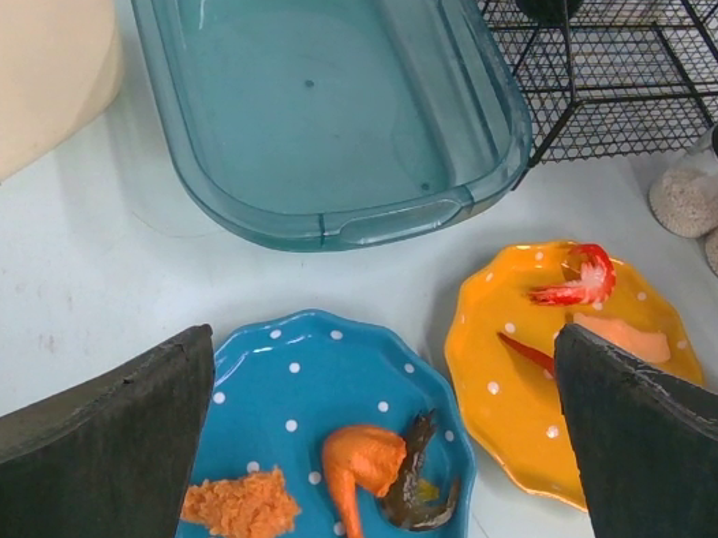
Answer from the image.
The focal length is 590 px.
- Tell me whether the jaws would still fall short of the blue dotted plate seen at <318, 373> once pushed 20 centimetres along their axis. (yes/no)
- No.
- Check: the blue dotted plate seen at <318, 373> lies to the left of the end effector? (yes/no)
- Yes.
